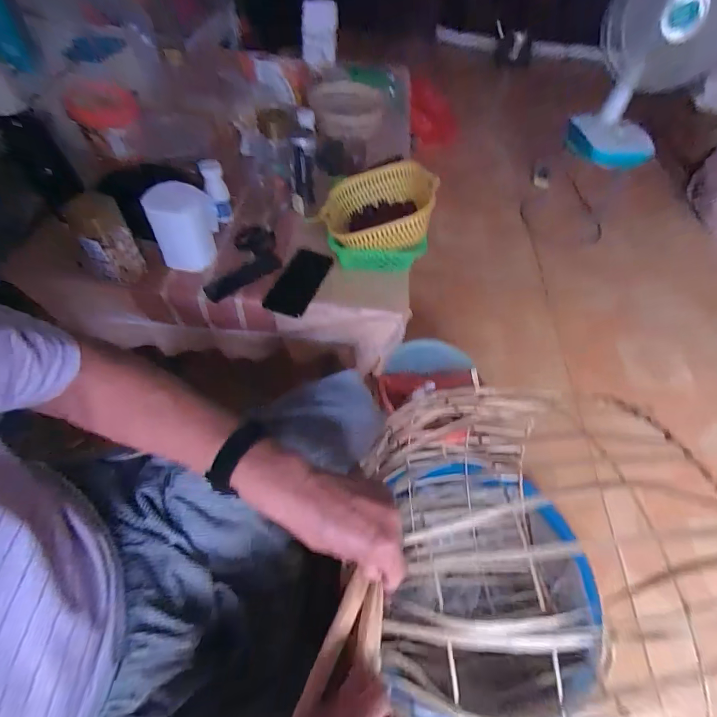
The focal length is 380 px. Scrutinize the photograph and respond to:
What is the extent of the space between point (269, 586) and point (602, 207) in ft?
6.91

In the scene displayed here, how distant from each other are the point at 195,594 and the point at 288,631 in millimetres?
154

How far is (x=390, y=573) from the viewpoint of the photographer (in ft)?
1.19

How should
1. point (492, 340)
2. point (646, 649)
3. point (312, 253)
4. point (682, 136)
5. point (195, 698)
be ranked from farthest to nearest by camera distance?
point (682, 136), point (492, 340), point (312, 253), point (195, 698), point (646, 649)

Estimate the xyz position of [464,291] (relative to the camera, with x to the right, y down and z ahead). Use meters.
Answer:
(0.378, -0.238, 1.350)

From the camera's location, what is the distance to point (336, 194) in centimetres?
74.9

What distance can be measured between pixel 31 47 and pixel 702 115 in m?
2.25

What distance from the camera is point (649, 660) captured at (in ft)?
1.01

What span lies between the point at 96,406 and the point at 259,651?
358 mm

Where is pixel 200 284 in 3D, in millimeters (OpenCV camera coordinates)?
(-285, -133, 681)

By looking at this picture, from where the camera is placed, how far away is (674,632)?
1.027 ft

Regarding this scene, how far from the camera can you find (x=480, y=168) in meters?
1.68

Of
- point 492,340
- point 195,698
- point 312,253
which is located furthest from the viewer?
point 492,340

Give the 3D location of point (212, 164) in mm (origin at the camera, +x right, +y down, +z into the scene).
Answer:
(-275, -367, 715)

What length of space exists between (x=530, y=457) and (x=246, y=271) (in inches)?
26.76

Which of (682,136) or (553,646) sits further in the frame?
(682,136)

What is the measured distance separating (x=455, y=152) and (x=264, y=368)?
1.43 meters

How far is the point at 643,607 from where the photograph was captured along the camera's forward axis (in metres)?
0.32

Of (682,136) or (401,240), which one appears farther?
(682,136)

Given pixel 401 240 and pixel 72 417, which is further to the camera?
pixel 401 240

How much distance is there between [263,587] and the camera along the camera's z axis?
0.51 m

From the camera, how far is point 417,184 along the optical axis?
745 mm

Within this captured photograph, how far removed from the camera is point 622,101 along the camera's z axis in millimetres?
1220
